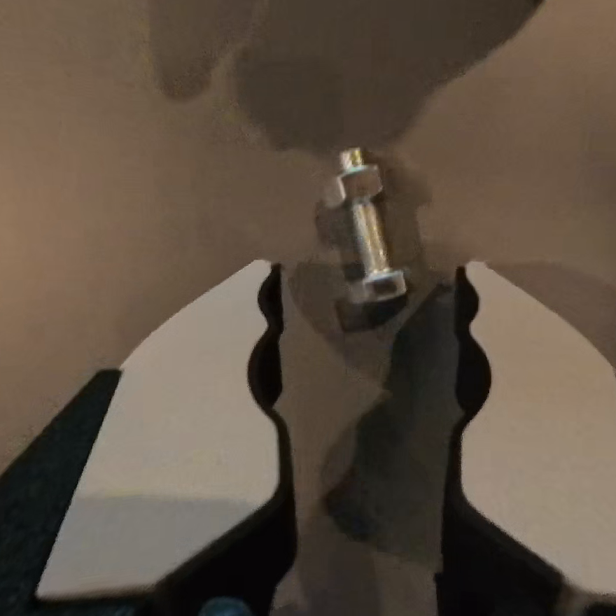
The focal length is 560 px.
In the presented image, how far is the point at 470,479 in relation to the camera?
7.3 cm

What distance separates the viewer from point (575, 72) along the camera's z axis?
141 millimetres

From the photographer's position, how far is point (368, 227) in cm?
13.9

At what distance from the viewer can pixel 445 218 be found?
14.9 cm

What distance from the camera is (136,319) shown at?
0.529 feet

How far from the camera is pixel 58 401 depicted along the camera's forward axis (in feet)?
0.54

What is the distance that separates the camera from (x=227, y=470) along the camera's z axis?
0.254ft

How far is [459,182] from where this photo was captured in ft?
0.48
